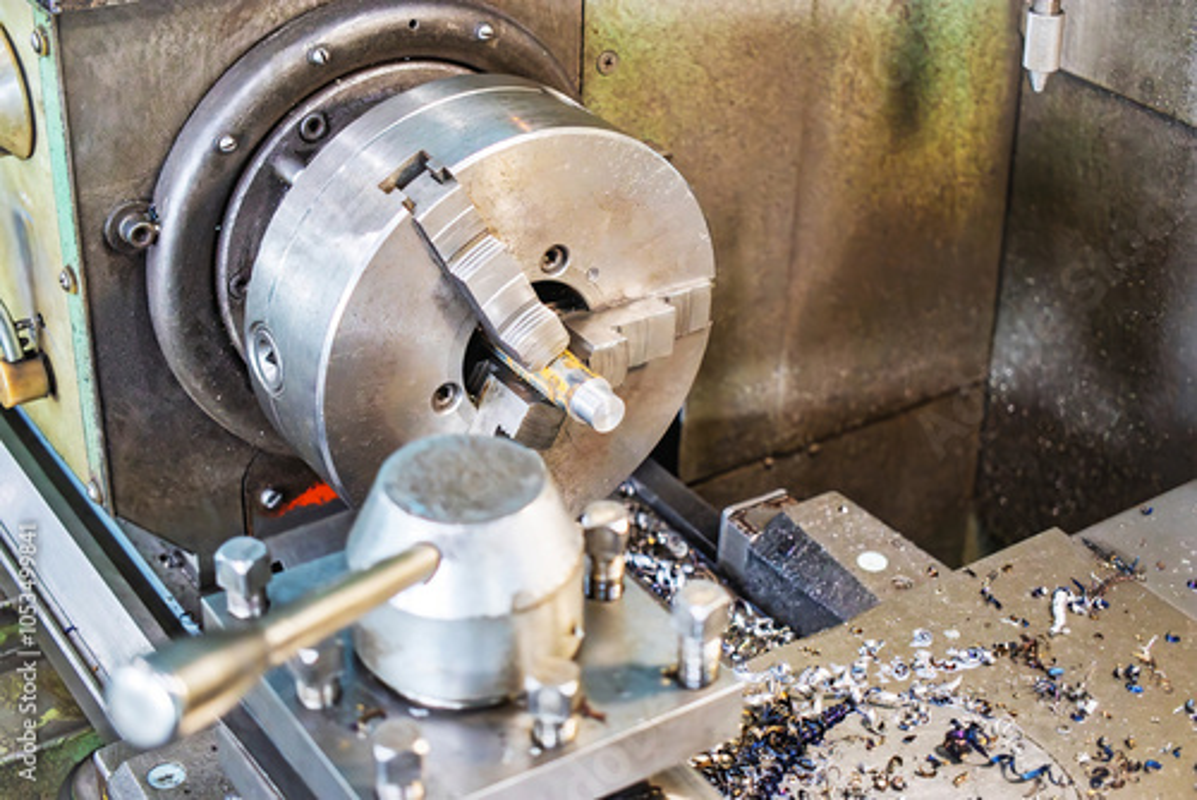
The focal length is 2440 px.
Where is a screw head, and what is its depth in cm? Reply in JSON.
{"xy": [245, 576], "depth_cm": 93.4}
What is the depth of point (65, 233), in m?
1.169
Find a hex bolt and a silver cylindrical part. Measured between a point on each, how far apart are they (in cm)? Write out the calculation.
Hex bolt: at (700, 631), depth ≈ 92.7 cm
Silver cylindrical part: at (475, 576), depth ≈ 89.3 cm
Offset across the image ≈ 8.7 cm
Depth offset = 92.7 - 89.3 = 3.4 cm
Distance = √(offset across the image² + depth offset²) = √(8.7² + 3.4²) = 9.3 cm
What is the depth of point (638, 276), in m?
1.162
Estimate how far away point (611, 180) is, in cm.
112.6
